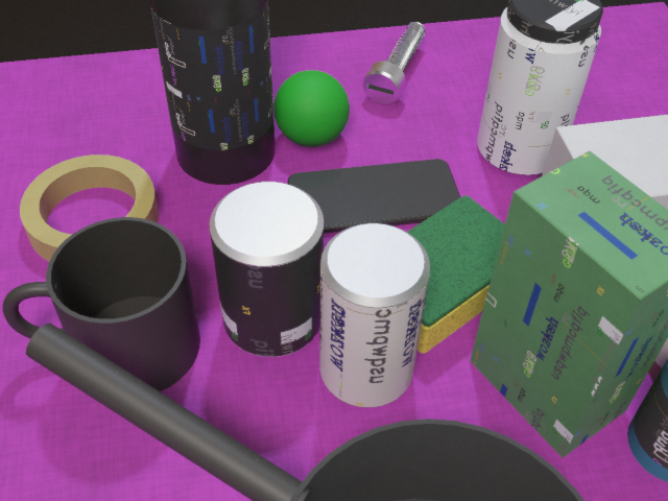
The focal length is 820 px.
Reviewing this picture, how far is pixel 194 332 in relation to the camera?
1.881ft

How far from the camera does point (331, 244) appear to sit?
0.499 meters

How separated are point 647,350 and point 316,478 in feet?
0.696

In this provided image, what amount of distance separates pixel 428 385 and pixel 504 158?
23.0 cm

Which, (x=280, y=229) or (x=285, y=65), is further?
(x=285, y=65)

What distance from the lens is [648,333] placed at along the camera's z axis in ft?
1.524

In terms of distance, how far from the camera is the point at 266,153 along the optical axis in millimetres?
707

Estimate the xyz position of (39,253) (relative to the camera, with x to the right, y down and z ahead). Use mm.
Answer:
(-232, 2, 646)

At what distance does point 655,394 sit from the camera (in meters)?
0.506

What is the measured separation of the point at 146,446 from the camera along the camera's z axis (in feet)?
1.781

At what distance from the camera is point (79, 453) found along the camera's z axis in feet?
1.767

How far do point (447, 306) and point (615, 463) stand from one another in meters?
0.151

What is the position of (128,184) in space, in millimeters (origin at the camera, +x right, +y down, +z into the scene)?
(-170, -55, 681)

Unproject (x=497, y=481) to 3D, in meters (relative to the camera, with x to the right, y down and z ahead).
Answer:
(0.095, 0.134, 0.476)

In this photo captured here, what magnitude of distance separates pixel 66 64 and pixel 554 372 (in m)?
0.567

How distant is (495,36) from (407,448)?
528 millimetres

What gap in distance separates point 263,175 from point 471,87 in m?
0.233

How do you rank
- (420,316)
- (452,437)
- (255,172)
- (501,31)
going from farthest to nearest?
(255,172) → (501,31) → (420,316) → (452,437)

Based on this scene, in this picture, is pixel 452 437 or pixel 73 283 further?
pixel 73 283

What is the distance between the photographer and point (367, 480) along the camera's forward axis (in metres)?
0.485

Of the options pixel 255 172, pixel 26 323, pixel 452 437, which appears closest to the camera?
pixel 452 437

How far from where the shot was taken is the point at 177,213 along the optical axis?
68.2cm
